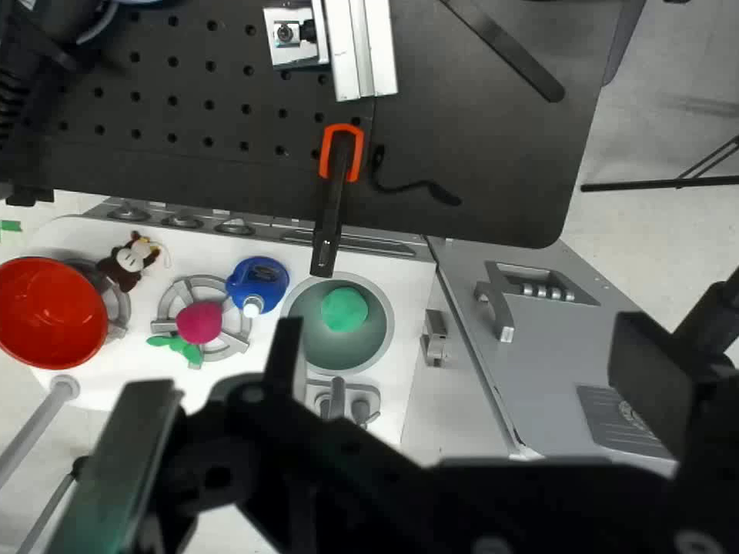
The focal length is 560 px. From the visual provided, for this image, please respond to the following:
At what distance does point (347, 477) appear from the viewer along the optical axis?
8.3 centimetres

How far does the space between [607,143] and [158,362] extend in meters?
1.054

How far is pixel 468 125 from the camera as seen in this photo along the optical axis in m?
0.430

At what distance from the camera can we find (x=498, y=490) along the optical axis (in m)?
0.088

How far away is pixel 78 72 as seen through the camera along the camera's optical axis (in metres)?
0.410

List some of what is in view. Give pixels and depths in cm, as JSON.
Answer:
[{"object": "burner", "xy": [235, 340], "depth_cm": 78.0}]

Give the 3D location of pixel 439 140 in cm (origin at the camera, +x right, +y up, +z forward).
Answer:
(5.4, 10.5, 43.4)

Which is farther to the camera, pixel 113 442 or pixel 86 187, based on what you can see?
pixel 86 187

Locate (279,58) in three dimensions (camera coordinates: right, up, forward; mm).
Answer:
(-63, 153, 396)

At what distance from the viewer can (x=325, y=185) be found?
433mm

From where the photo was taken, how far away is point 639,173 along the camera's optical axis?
131.0 cm

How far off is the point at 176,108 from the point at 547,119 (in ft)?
0.917

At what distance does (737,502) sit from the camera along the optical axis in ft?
0.261

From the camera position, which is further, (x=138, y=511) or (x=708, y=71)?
(x=708, y=71)

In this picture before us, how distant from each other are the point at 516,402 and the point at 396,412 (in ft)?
1.364

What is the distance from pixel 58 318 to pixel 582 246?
3.675 ft

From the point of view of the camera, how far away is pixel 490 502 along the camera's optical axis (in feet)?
0.269
